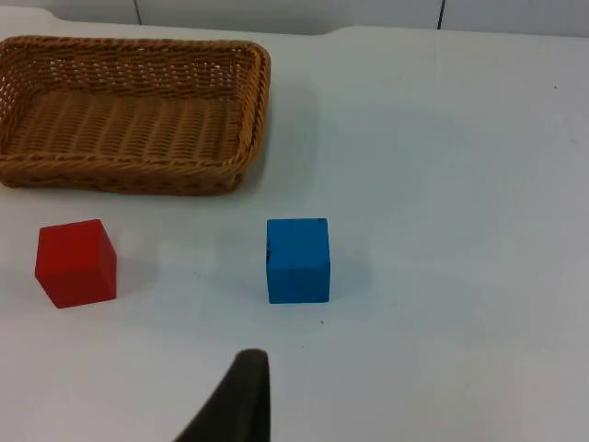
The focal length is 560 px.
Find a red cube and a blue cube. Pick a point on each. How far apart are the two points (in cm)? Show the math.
Red cube: pixel (76, 257), depth ≈ 42.7 cm
Blue cube: pixel (297, 248), depth ≈ 43.1 cm
Offset in the image plane ≈ 16.7 cm
Depth offset = 43.1 − 42.7 = 0.4 cm
Total distance = √(offset in the image plane² + depth offset²) = √(16.7² + 0.4²) = 16.7 cm
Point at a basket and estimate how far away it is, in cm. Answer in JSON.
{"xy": [103, 114], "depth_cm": 60.3}
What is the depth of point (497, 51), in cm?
68.8
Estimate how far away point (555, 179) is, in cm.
54.5
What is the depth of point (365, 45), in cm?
70.3
